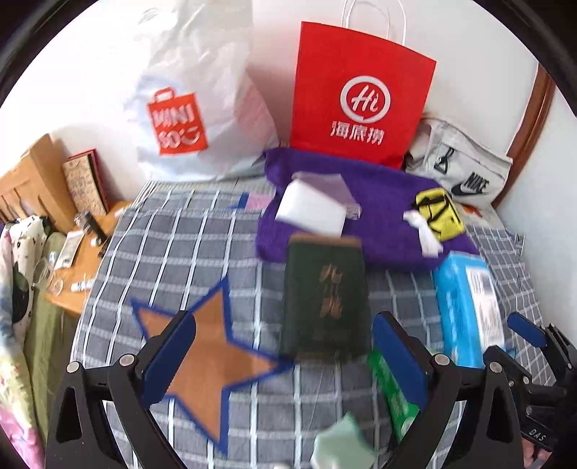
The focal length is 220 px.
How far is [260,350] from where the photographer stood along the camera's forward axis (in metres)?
0.21

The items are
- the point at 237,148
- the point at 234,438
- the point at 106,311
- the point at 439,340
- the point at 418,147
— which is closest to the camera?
the point at 234,438

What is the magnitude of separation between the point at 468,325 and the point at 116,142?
79.7 centimetres

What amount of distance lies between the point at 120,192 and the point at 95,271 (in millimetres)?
282

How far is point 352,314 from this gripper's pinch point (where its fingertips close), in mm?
78

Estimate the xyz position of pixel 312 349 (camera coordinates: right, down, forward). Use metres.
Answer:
(0.022, 0.077, 0.161)

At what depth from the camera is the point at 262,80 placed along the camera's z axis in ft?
1.10

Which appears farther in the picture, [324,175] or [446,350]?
[324,175]

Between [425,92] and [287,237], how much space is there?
34.4 centimetres

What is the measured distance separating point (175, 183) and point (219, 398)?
33.3 centimetres

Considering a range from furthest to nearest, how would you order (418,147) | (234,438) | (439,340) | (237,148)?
(418,147) > (237,148) > (439,340) > (234,438)

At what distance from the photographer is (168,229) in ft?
0.94

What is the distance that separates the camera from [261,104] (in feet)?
0.94

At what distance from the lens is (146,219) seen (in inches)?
11.36

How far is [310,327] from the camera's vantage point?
0.561ft

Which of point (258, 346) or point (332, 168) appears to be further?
point (332, 168)

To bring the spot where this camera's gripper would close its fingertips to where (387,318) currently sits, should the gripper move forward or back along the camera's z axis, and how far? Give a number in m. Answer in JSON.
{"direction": "back", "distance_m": 0.035}

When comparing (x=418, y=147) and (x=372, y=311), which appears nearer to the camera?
(x=372, y=311)

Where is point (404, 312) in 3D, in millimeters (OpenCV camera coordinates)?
(152, 78, 246)

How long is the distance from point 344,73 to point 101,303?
0.47 m

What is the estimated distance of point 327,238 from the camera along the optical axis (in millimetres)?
224

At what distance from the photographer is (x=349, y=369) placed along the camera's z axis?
0.670ft

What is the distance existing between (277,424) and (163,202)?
0.34m

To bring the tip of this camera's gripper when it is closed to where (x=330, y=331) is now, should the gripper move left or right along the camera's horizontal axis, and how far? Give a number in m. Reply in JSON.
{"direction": "right", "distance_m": 0.037}

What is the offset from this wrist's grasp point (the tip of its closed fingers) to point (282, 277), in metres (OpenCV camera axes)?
(-0.003, -0.003, 0.130)

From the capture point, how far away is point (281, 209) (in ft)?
0.83

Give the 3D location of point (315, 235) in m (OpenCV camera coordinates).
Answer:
(0.031, -0.016, 0.226)
